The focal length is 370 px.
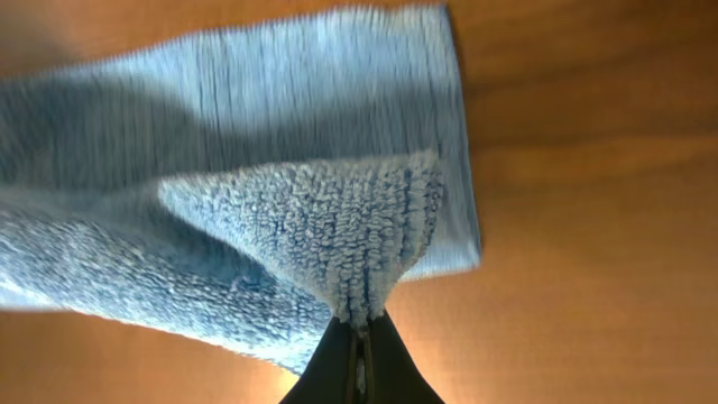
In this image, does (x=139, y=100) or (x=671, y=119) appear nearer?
(x=671, y=119)

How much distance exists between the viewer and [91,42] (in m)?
0.221

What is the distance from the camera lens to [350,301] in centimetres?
9.2

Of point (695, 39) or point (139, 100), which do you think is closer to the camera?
point (695, 39)

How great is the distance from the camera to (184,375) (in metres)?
0.202

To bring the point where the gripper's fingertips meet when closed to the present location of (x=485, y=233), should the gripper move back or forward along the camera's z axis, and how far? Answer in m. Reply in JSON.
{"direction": "forward", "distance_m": 0.068}

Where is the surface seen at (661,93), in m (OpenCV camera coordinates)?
(0.124, -0.043, 0.146)

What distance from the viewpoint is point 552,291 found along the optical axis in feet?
0.510

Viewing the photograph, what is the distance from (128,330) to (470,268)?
0.197m

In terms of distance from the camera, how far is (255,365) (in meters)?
0.191

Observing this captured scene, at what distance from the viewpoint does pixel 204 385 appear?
19.8 cm

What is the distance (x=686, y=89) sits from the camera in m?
0.144

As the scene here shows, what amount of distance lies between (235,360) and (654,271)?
200 millimetres

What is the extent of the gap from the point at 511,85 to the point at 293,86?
0.104 metres

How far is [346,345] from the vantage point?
0.071 m

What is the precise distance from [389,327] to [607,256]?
0.395 ft

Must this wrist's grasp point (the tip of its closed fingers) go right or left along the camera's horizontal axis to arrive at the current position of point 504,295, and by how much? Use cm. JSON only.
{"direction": "right", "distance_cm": 6.6}

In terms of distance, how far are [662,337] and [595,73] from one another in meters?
0.111

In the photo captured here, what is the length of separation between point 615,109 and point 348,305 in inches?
5.52

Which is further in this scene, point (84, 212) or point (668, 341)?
point (84, 212)

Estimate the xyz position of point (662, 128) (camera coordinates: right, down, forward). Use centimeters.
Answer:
(12.4, -2.9, 14.6)

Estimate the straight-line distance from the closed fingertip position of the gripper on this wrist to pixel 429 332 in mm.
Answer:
86

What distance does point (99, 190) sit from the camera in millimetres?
203

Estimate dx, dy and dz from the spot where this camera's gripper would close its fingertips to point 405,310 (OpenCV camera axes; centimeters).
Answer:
(2.4, 1.7, 7.7)

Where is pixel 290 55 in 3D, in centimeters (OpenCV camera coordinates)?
(-3.4, -7.4, 18.6)
